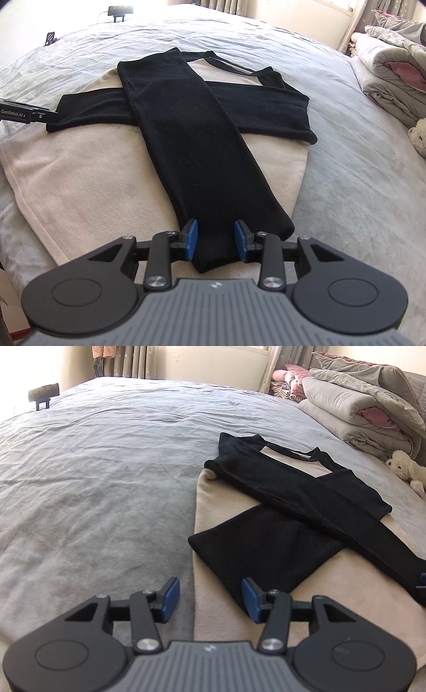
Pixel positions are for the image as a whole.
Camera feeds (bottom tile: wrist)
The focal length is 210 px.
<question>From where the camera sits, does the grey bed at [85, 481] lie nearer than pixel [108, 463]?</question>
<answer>Yes.</answer>
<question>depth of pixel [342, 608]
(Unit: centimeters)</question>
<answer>Maybe 7.6 centimeters.</answer>
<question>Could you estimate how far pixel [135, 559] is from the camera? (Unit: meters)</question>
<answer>Depth: 0.169 meters.</answer>
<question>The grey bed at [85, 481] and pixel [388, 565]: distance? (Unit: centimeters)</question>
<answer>approx 40.8 centimeters</answer>
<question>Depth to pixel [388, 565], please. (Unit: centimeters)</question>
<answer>Roughly 19.6 centimeters.</answer>
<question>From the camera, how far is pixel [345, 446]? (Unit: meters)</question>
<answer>Estimated at 0.634 meters.</answer>
